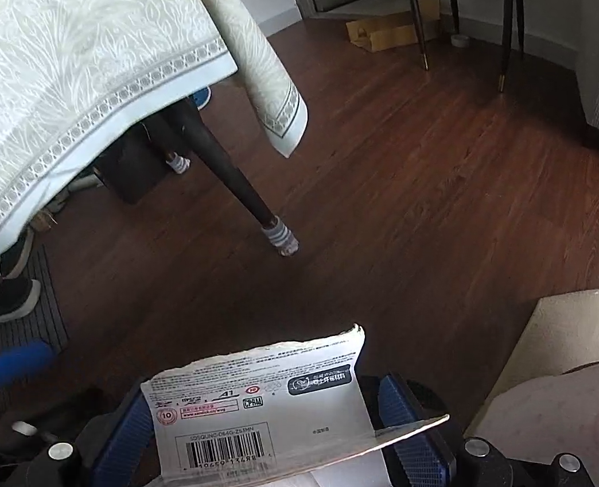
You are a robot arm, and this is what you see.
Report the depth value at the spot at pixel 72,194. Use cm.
~126.3 cm
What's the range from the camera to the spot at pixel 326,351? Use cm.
~11.5 cm
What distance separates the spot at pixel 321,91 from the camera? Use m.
~1.188 m
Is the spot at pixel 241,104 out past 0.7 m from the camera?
yes
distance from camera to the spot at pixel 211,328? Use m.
~0.690 m
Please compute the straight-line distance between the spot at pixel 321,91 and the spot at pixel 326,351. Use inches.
~48.3 in
